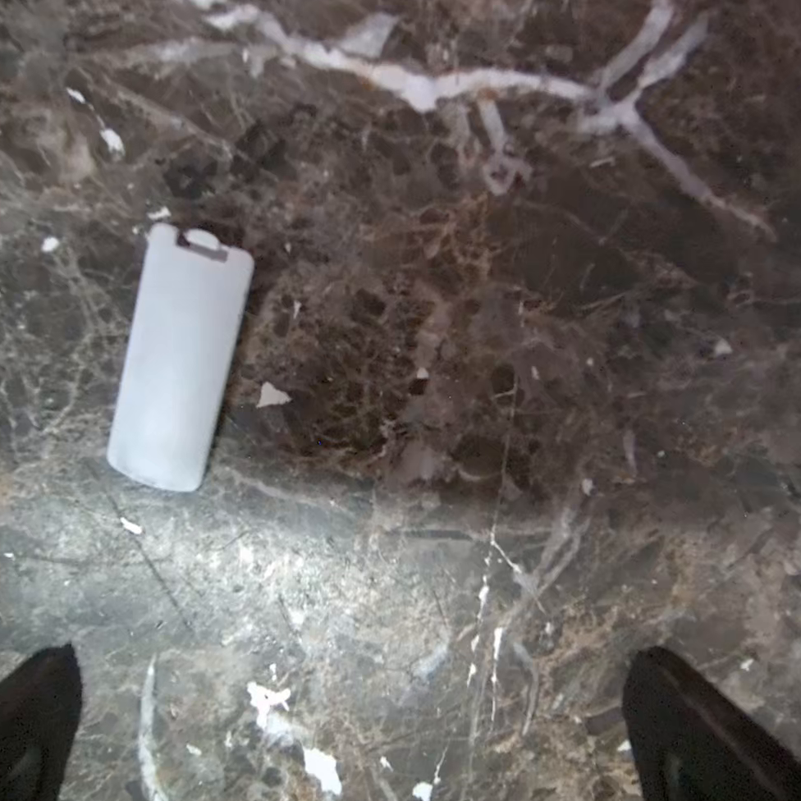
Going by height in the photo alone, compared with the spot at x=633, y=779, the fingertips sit higher.
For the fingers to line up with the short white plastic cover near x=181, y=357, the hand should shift 38 millimetres left.
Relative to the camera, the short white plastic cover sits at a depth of 131 millimetres.
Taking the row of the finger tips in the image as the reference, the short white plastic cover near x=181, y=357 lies above it.
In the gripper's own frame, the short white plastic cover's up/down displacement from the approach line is 30 millimetres up.
